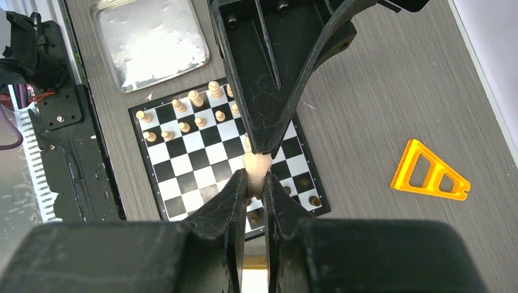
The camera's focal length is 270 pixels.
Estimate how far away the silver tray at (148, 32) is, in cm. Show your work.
Physical span ≈ 18.6 cm
Edges: (102, 51), (196, 18)
Span in the image = sqrt((196 - 102)^2 + (51 - 18)^2) = 100 px
Distance = focal length * physical span / span in the image = 270 * 18.6 / 100 = 50.2 cm
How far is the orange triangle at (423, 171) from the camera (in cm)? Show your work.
Physical span ≈ 13.4 cm
Edges: (400, 162), (468, 190)
Span in the image = sqrt((468 - 400)^2 + (190 - 162)^2) = 74 px
Distance = focal length * physical span / span in the image = 270 * 13.4 / 74 = 48.9 cm
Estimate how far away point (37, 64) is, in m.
0.409
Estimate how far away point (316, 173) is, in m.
0.460
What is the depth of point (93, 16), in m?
0.491
